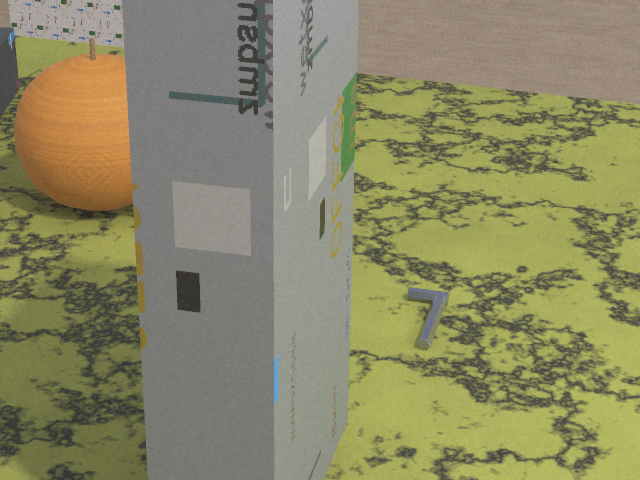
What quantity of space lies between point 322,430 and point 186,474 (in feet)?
0.219

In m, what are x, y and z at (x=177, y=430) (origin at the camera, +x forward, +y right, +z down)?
(0.362, -0.040, 0.053)

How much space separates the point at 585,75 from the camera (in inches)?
136.16

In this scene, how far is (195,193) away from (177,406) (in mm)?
65

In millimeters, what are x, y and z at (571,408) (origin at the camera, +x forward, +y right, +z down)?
(477, 93, 62)

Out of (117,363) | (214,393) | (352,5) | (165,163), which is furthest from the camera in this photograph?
(117,363)

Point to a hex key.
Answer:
(433, 313)

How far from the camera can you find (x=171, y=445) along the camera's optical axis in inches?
14.34

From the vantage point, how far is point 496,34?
378.9 cm

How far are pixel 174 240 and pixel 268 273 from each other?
26 millimetres

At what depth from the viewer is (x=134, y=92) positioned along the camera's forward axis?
32.0cm

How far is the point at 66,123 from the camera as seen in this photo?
58.5 cm

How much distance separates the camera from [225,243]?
332 millimetres

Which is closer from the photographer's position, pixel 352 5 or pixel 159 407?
pixel 159 407

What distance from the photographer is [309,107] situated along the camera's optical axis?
35.1 centimetres

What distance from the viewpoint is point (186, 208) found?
0.331 meters

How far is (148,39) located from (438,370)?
22.8cm

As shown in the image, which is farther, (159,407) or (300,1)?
(159,407)
